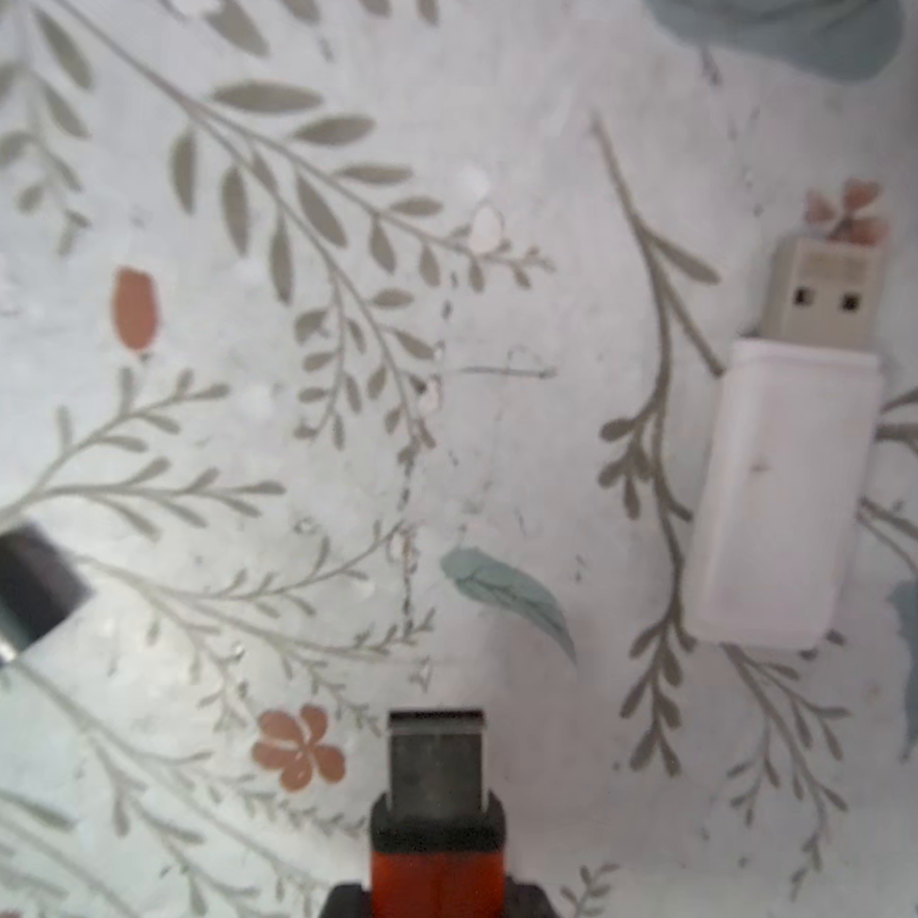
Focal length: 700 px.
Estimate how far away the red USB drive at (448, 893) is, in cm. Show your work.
True span ≈ 1.7 cm
Edges: (371, 893), (504, 893)
Span in pixels = 504 - 371 = 133 px
Depth = focal length · true span / span in pixels = 700 · 1.7 / 133 = 8.9 cm
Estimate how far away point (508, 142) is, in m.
0.088
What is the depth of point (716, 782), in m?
0.111
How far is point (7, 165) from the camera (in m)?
0.087
